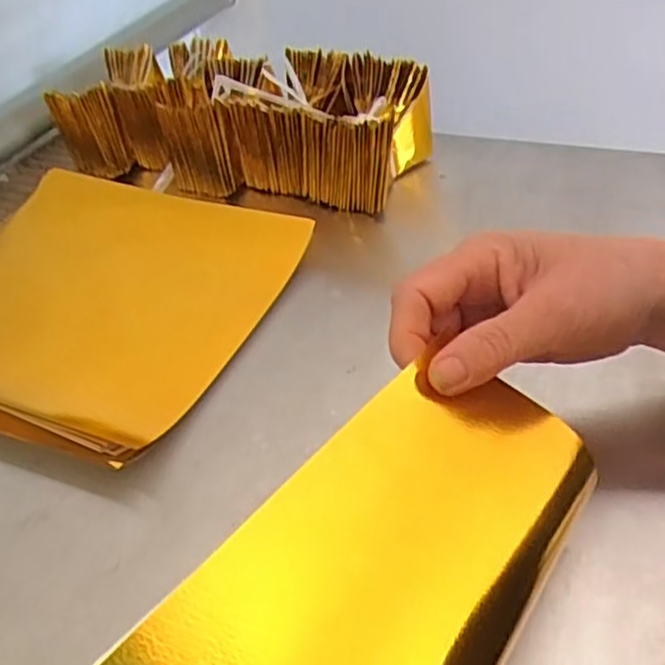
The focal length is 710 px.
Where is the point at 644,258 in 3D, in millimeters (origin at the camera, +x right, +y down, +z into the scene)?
(133, -31, 302)

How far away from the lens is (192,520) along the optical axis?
0.346 m

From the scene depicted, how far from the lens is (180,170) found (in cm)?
56.4

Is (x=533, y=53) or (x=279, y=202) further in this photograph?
(x=533, y=53)

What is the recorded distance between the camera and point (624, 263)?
298 mm

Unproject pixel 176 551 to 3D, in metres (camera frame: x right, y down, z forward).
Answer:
(-0.073, 0.103, 0.333)

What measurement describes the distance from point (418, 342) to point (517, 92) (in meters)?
0.583

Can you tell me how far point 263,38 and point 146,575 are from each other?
29.62 inches

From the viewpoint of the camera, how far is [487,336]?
286mm

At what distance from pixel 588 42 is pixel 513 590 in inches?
22.28

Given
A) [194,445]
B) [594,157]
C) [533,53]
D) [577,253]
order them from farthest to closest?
1. [533,53]
2. [594,157]
3. [194,445]
4. [577,253]

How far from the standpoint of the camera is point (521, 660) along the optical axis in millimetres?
281

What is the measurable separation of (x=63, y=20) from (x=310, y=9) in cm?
28.1

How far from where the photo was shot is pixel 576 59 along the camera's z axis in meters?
0.690

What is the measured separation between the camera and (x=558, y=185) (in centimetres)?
51.4

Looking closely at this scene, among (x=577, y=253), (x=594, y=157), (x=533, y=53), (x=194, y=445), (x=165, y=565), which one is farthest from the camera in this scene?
(x=533, y=53)

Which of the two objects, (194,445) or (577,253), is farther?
(194,445)

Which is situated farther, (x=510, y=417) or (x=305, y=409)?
(x=305, y=409)

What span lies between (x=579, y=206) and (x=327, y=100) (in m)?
0.208

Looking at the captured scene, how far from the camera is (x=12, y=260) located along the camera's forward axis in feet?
1.569

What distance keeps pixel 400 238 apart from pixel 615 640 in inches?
12.62

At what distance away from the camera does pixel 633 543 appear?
31.8 centimetres

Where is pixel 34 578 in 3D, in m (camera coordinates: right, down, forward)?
(-0.139, 0.115, 0.330)
